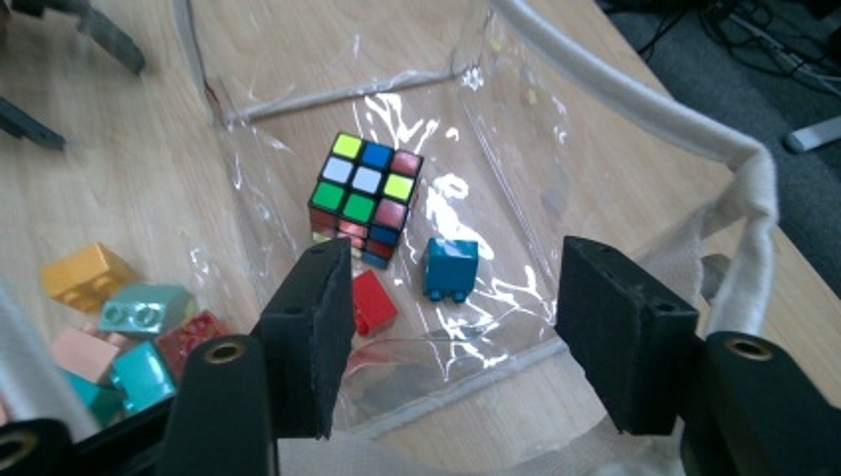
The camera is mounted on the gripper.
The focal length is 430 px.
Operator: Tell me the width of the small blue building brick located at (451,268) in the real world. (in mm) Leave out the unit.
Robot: 33
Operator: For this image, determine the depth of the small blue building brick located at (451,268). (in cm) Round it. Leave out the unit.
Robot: 27
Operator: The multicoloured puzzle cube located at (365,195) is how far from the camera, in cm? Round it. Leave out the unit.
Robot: 25
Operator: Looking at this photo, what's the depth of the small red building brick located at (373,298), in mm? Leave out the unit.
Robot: 255
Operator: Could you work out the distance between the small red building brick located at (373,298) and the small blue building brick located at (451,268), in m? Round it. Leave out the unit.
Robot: 0.05
